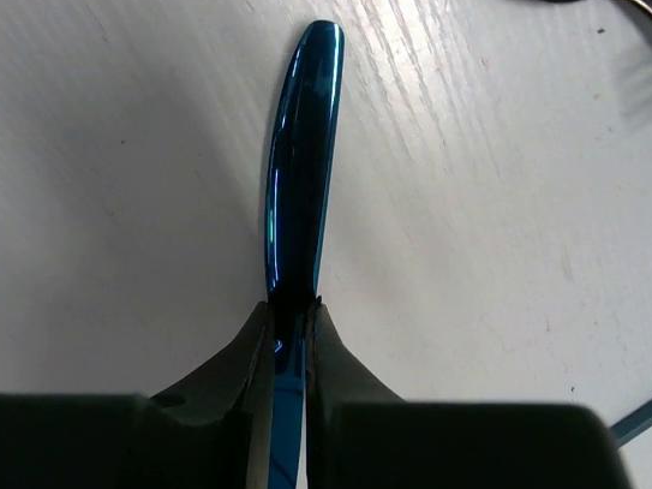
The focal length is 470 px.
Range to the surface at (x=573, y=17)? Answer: approx. 5 inches
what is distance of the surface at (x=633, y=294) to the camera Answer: approx. 7 inches
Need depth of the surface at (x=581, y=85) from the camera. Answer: approx. 5 inches
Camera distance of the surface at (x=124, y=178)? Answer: approx. 5 inches
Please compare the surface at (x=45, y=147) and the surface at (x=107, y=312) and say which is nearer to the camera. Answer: the surface at (x=45, y=147)
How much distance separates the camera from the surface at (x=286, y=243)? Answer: approx. 5 inches
